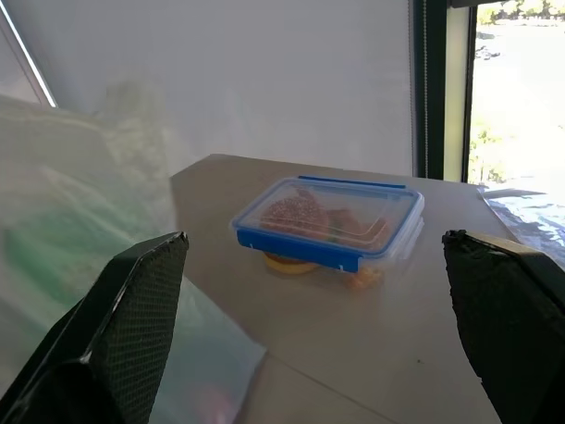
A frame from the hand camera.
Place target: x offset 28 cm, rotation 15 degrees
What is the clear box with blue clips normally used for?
It is used for storing food and keeping it fresh.
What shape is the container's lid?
Rectangular with rounded corners
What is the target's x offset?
28 cm
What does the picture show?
A clear food container with blue clips sits on a table near a window, with a translucent bag on the left and black gripper fingers in front.
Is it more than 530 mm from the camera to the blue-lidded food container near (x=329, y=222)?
no
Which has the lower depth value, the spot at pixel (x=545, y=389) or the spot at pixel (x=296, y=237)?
spot at pixel (x=545, y=389)
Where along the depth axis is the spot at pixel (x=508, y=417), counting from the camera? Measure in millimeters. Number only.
71
